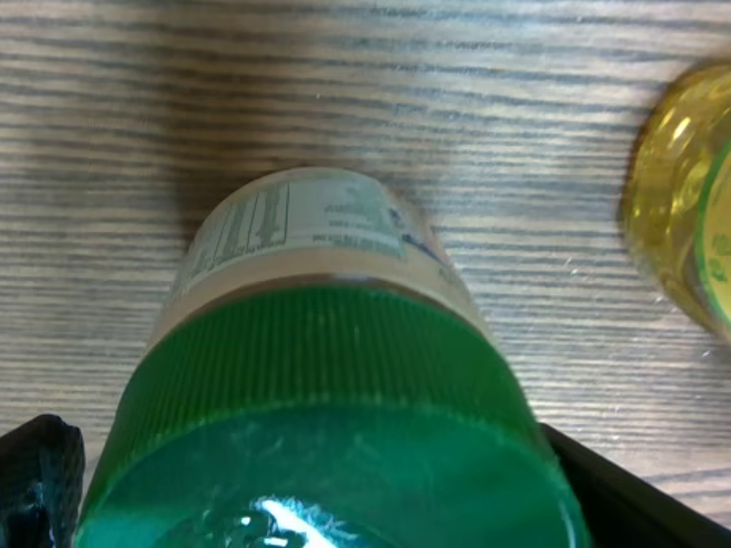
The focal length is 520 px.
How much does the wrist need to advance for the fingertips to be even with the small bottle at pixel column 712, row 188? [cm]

2.9 cm

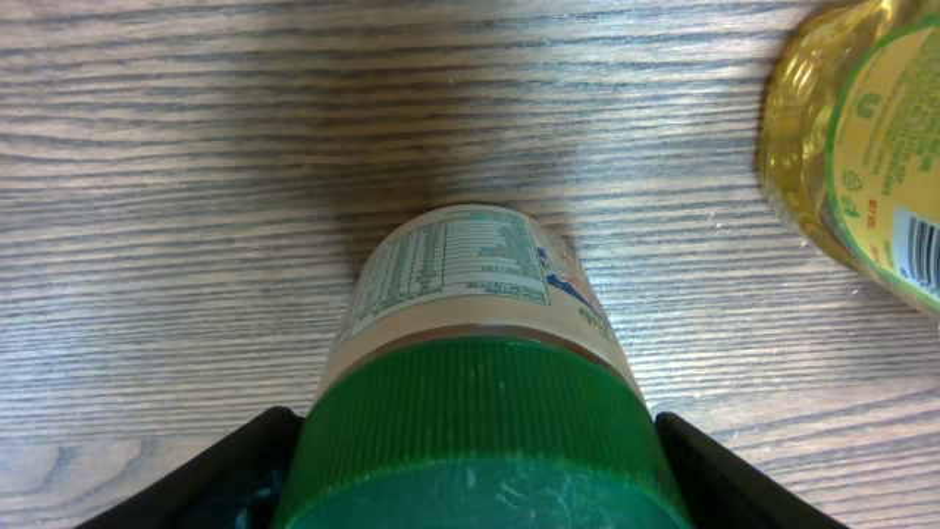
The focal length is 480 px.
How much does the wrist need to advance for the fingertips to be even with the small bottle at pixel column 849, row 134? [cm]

2.6 cm

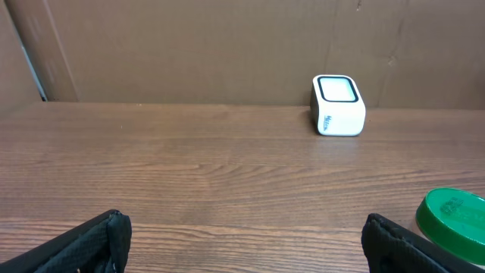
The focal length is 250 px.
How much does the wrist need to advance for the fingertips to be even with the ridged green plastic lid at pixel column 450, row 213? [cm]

9.2 cm

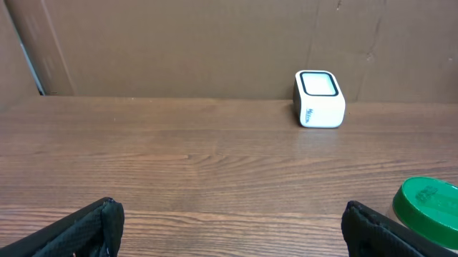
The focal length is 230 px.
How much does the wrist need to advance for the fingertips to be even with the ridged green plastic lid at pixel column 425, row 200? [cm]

9.1 cm

